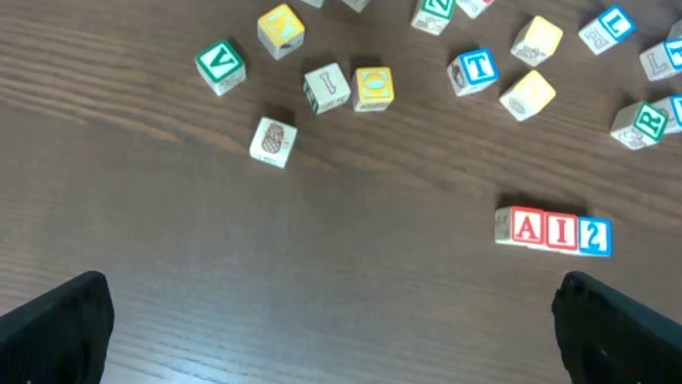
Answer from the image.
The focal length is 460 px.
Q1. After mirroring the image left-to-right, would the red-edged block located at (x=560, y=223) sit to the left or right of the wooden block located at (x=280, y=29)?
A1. left

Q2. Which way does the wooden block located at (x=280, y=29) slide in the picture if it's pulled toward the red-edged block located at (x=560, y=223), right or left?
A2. right

